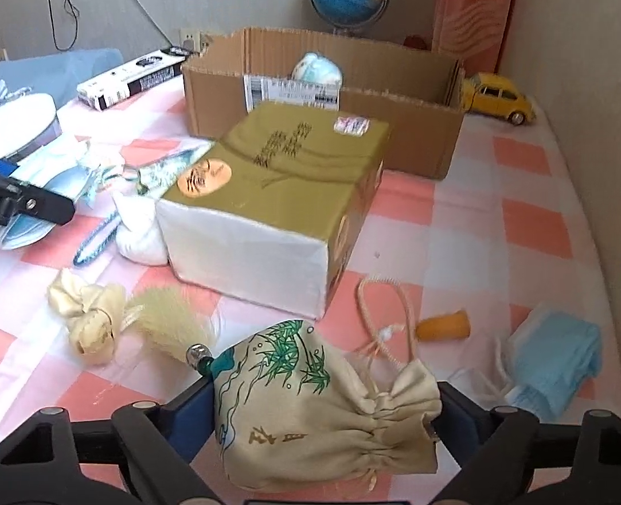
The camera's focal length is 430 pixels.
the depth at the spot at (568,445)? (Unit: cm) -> 7.0
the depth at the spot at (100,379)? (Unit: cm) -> 20.0
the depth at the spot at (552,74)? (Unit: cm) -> 45.9
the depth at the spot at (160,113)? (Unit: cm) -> 42.4
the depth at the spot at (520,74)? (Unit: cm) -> 62.3
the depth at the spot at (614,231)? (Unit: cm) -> 26.5
